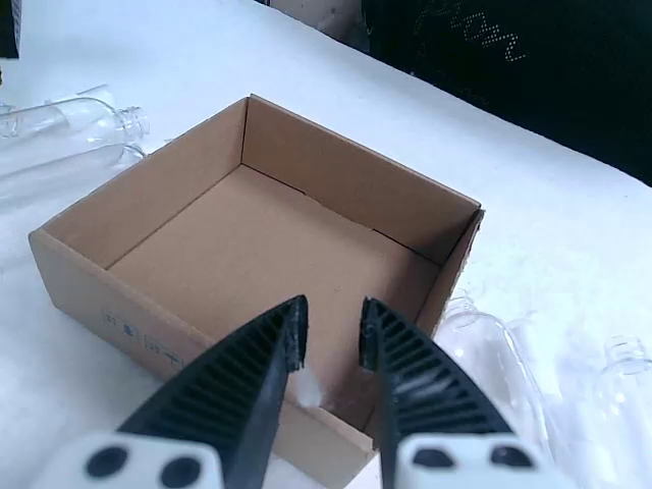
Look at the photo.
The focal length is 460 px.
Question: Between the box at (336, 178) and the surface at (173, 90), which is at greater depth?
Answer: The surface at (173, 90)

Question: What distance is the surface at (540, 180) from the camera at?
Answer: 38.2 centimeters

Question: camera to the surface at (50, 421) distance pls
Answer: 18.2 centimeters

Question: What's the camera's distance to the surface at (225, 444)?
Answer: 8.2 centimeters

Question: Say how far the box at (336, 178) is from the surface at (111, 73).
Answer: 20.2 centimeters

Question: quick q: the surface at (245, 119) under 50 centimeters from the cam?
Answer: Yes

